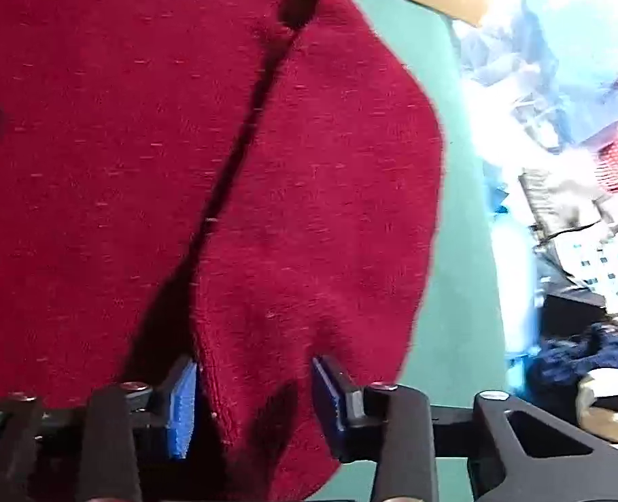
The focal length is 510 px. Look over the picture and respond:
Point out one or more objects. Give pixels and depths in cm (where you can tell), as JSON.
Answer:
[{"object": "sweater", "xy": [92, 137], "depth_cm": 19.8}, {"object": "sleeve", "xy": [254, 340]}]

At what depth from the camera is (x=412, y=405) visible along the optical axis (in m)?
0.094

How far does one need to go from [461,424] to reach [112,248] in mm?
135

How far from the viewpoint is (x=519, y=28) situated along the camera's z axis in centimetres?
47.7

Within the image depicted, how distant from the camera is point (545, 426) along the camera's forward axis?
8.3cm

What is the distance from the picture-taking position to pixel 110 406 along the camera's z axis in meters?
0.084

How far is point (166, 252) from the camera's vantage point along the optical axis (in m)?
0.179

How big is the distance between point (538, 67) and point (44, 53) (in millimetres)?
512

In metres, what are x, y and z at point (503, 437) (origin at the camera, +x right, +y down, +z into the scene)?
(0.034, 0.031, 0.078)

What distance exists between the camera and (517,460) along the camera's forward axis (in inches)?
2.76

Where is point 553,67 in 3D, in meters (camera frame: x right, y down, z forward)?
(0.292, -0.213, 0.519)

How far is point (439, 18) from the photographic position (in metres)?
0.463

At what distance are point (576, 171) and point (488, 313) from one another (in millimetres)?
442

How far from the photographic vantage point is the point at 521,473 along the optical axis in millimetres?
66

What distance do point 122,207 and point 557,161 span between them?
596 millimetres
